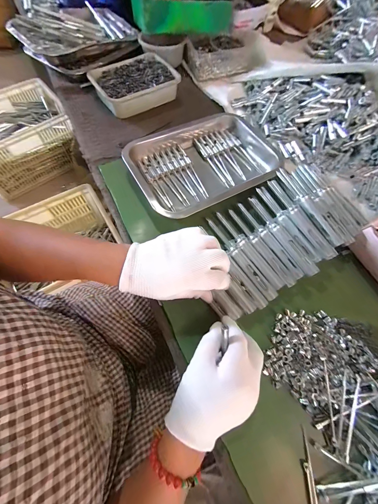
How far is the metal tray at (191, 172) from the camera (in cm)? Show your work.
Endpoints: (141, 190), (261, 135)
Real span ≈ 24.6 cm
Span in the image = sqrt((261 - 141)^2 + (190 - 135)^2) = 132 px
Focal length ≈ 210 px
Depth = focal length * real span / span in the image = 210 * 24.6 / 132 = 39.1 cm
